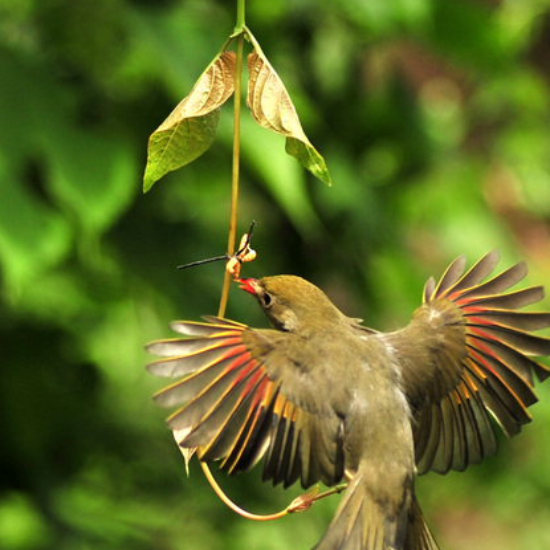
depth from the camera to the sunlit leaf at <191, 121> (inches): 36.0
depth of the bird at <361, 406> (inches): 38.1
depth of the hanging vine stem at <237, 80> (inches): 34.4
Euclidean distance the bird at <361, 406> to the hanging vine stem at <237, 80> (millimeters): 175
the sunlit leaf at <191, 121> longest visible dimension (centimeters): 7.1
